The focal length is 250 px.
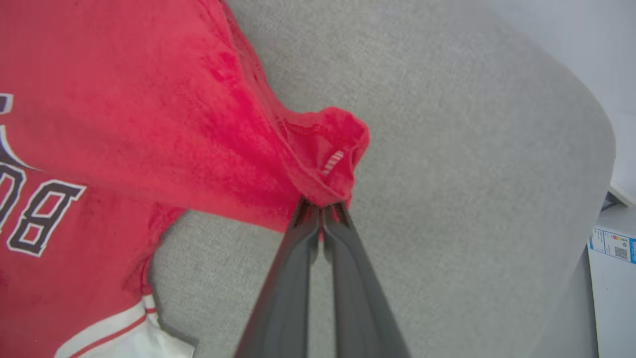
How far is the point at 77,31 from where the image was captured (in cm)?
15.3

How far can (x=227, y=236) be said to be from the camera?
7.16 inches

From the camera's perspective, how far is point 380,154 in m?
0.201

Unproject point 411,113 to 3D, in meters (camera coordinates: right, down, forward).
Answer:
(0.082, -0.054, 0.207)

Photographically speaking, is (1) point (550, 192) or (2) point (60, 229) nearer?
(2) point (60, 229)

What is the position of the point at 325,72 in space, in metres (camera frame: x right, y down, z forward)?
(0.007, -0.082, 0.190)

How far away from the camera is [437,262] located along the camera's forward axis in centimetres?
22.2

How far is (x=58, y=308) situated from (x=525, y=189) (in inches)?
16.52

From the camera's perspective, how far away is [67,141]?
0.153 metres

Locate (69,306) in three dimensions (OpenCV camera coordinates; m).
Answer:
(-0.182, 0.097, 0.167)

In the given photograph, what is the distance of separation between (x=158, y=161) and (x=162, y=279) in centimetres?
8.9

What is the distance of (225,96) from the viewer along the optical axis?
16.2 centimetres

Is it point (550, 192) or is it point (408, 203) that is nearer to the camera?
point (408, 203)

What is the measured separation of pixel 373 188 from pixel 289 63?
0.119 metres

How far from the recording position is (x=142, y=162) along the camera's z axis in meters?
0.162

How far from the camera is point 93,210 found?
16.8cm

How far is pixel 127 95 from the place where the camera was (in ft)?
0.519

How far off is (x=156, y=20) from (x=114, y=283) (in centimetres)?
19.0

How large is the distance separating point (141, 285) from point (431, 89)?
283 millimetres

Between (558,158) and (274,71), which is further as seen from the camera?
(558,158)

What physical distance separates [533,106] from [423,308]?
23.4 centimetres
